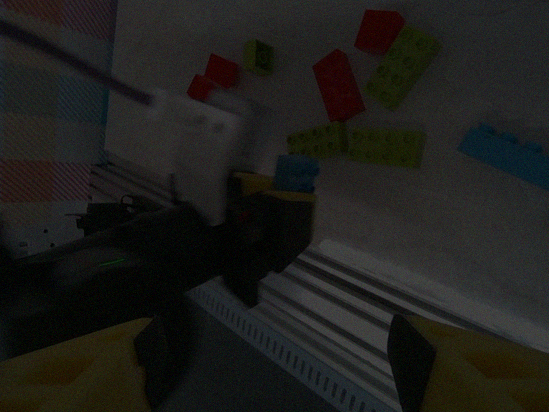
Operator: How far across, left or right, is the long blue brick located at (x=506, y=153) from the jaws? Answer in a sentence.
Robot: The lateral shift required before the jaws line up with the long blue brick located at (x=506, y=153) is 160 mm to the right.
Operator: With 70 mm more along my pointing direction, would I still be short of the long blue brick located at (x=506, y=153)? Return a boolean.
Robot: true
